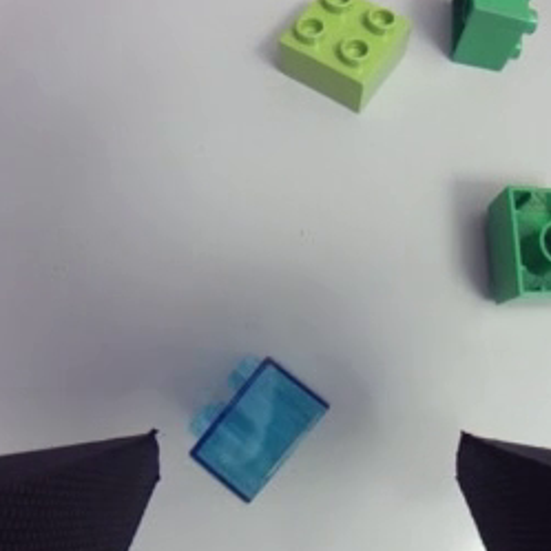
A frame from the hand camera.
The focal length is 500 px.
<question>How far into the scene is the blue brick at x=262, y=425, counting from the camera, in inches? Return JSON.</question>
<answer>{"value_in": 4.6}</answer>
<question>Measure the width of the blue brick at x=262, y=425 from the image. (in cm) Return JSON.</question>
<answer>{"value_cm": 2.0}</answer>
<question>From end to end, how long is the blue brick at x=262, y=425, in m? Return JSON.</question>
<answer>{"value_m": 0.031}</answer>
